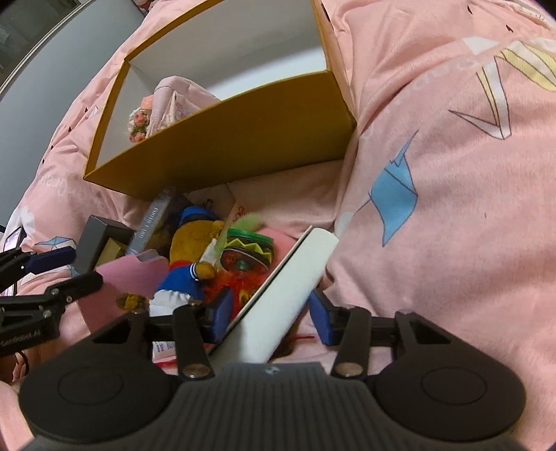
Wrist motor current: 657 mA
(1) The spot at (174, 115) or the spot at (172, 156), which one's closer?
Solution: the spot at (172, 156)
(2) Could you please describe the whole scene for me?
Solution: A brown-sided box with a white interior sits on rumpled pink patterned fabric, with a small pink item inside it. In front of it is a pile of small things, including toy-like figures, a white item with a dark edge, and some pink and dark grey items. Black gripper parts are visible along the bottom and at the left edge.
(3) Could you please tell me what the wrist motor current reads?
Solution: The wrist motor current reads 657 mA.
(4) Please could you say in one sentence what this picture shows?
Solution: The picture shows black robot grippers near a pile of small toys and other items beside a box on pink patterned fabric.
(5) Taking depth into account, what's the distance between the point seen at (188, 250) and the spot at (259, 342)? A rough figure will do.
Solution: 134 millimetres
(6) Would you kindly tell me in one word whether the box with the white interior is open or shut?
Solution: Open
